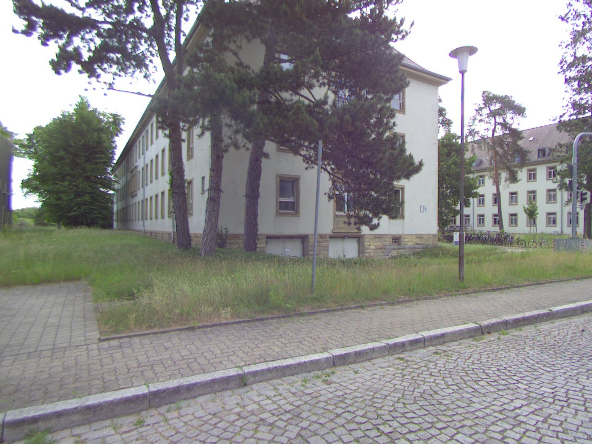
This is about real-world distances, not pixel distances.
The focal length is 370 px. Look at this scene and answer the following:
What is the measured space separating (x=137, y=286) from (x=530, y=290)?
838 cm

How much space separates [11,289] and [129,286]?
10.7 feet

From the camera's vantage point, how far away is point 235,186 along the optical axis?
19.5 m

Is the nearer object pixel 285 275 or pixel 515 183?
pixel 285 275

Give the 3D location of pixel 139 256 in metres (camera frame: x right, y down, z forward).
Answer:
(-5.27, 1.13, 12.67)

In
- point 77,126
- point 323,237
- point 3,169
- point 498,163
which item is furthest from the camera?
point 498,163

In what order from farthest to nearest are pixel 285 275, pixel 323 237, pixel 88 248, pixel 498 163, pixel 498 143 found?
pixel 498 163, pixel 498 143, pixel 323 237, pixel 88 248, pixel 285 275

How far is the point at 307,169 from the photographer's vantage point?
21.7 m

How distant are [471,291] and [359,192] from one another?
25.5 feet

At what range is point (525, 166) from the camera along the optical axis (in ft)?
197

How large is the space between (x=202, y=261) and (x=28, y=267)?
4.13 m

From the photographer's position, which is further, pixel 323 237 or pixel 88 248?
pixel 323 237

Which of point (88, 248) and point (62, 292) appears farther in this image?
point (88, 248)

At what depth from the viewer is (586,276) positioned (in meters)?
10.4

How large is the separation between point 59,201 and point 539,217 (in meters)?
67.7

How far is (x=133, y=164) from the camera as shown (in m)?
46.4

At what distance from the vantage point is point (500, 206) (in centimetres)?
6370

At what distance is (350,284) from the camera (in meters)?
7.70

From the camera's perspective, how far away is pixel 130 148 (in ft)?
166

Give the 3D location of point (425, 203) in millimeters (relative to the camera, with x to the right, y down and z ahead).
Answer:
(9360, -1246, 26710)

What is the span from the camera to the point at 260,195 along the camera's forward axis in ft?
66.3

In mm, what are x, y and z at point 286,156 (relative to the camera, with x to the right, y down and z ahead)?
(-498, -3556, 21046)

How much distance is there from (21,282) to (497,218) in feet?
183
